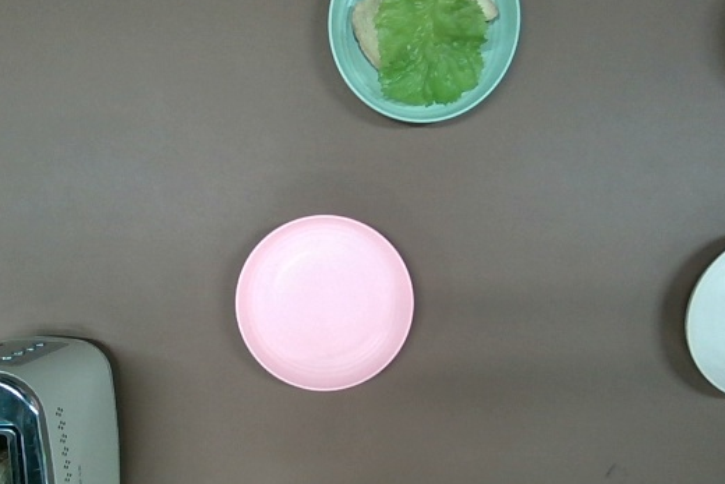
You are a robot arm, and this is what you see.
So the gripper opens to 0.4 m. Is the pale pink plate at (325,289) narrow enough for it?
yep
Assuming the pale pink plate at (325,289) stays put, should the blue plate at (361,77) be carried down or up in the picture to reach it?
down
